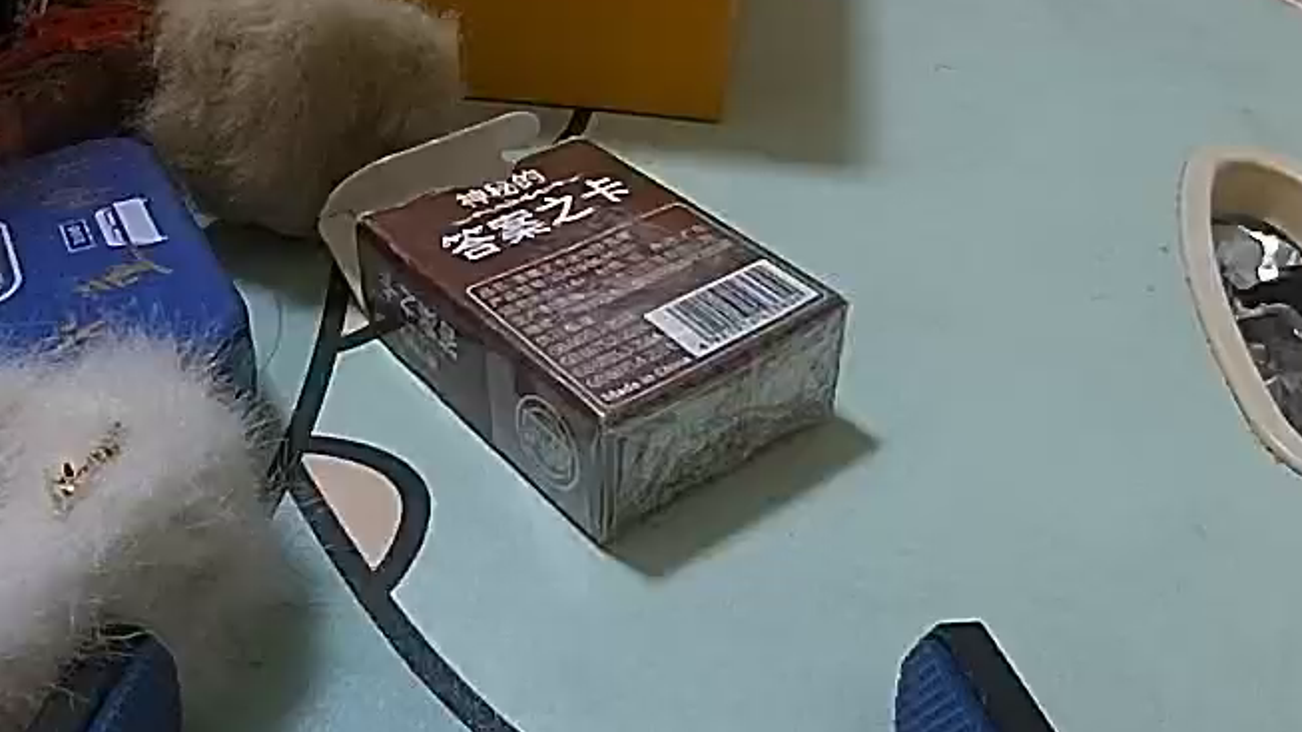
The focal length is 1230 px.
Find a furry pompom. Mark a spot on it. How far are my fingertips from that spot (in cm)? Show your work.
Where the fingertips would meet: pixel (534, 662), depth ~ 12.9 cm
Furry pompom: pixel (298, 80), depth ~ 19.1 cm
Ahead = object depth - fingertip depth = 19.1 - 12.9 = 6.2 cm
Right of the fingertips ~ -3.7 cm
Down from the fingertips ~ -7.6 cm
Straight-line distance = sqrt(ahead**2 + right**2 + down**2) = sqrt(6.2**2 + (-3.7)**2 + (-7.6)**2) = 10.5 cm
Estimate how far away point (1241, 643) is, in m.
0.14
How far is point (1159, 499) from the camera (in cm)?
15.5
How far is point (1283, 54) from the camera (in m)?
0.27
